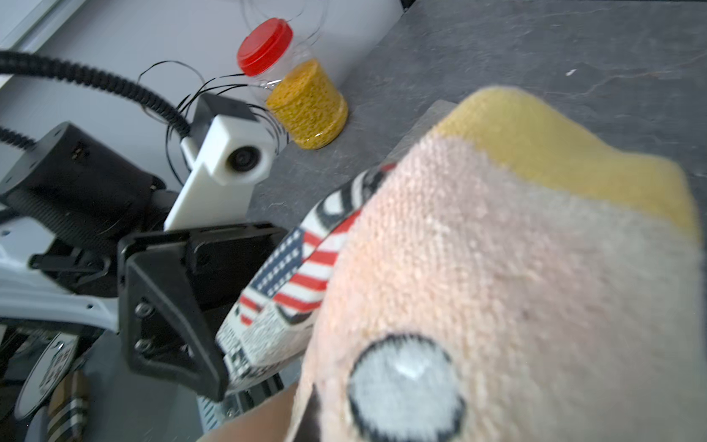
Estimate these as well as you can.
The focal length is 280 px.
[request] Estimate depth: the spot at pixel (281, 7). In meters, please.
[reply] 0.59
[request] How far does the spot at pixel (319, 47) lie from the point of view of this shot, in meters?
[reply] 0.67
[request] Camera-wise, the spot at pixel (383, 252) or the spot at pixel (198, 241), which is closer?
[reply] spot at pixel (383, 252)
[request] Distance from camera: which is greater, the spot at pixel (679, 23) or the spot at pixel (111, 221)?
[reply] spot at pixel (679, 23)
[request] Camera distance of the spot at pixel (204, 58), in meters?
[reply] 0.56
